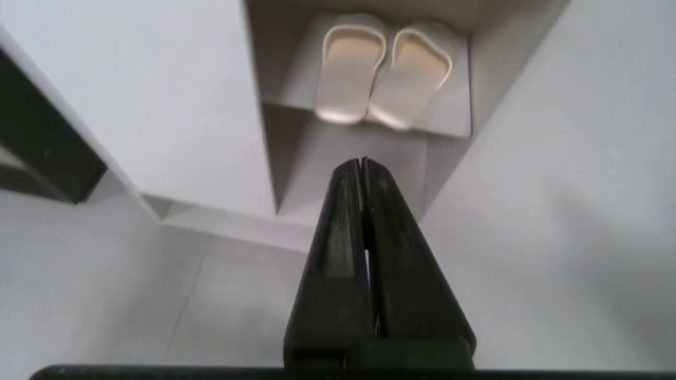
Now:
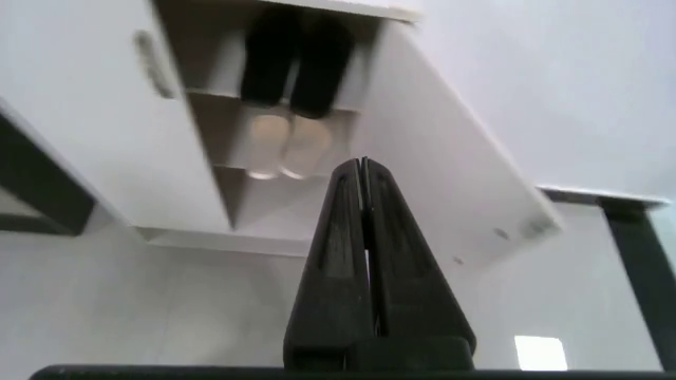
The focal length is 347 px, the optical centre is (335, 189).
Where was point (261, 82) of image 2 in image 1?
out of view
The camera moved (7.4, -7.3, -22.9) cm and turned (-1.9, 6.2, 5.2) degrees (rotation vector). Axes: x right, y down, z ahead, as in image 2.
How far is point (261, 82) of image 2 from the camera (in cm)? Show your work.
Same point in image 1: out of view, so can't triangulate
Depth ≈ 58.3 cm
